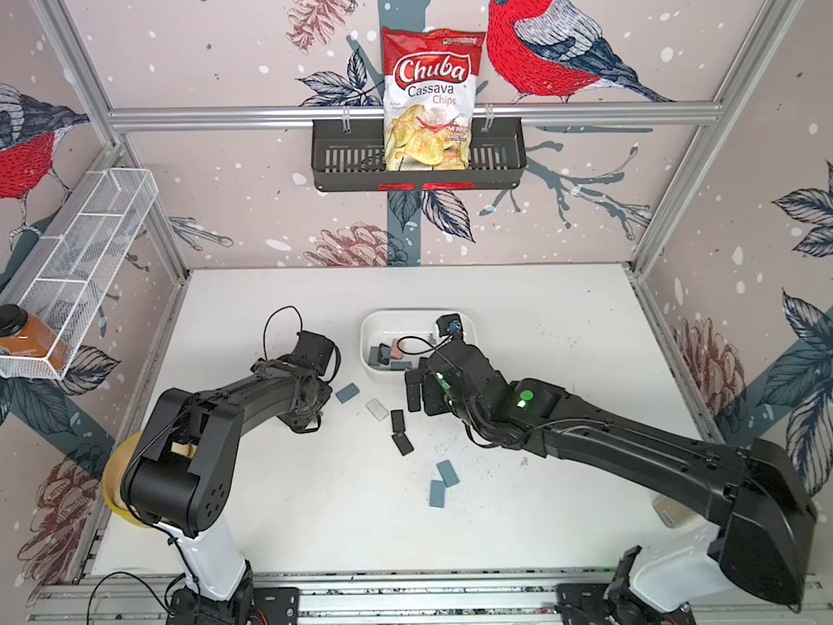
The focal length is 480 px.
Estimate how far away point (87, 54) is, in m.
0.861
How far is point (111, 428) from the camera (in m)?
0.987
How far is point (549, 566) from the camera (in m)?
0.799
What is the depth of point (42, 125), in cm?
80.6
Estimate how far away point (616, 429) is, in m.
0.511
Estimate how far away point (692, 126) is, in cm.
100.9
